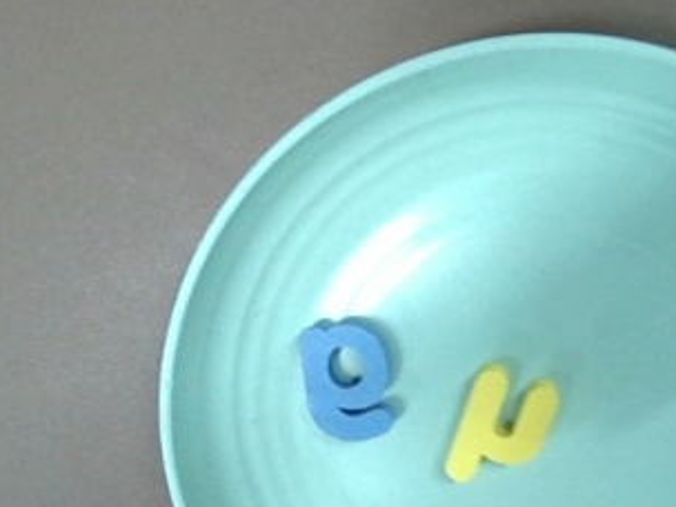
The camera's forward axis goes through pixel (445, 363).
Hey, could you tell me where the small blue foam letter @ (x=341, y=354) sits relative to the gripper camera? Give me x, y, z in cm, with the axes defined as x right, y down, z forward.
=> (-2.9, -0.2, 24.0)
